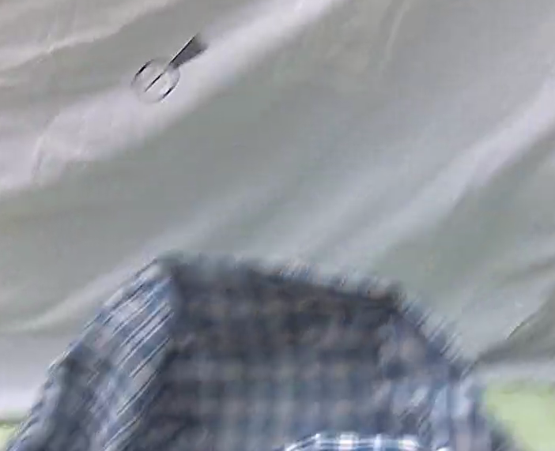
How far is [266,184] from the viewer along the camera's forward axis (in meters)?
0.416

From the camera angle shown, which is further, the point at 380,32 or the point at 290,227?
the point at 290,227

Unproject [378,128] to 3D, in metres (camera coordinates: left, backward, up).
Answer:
(-0.067, -0.401, 0.068)

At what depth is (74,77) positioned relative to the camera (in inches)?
14.84

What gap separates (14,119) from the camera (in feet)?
1.255

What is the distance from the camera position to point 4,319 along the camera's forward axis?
0.433 metres

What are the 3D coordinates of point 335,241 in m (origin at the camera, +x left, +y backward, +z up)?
(-0.042, -0.426, -0.011)

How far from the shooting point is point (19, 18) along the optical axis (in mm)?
357

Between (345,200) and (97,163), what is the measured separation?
176mm

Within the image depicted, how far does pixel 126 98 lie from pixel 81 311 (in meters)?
0.165

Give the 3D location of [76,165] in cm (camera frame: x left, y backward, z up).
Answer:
(14.0, -39.7, 4.7)

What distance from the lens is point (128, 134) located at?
392 mm

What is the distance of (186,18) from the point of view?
0.369 m

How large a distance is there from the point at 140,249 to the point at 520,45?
0.988 feet

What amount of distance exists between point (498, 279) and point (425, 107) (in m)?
0.141

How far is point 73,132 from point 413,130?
0.760 feet

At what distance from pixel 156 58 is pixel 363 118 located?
0.476ft

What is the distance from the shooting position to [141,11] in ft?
1.197

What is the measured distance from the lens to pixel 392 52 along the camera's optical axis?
38.1cm
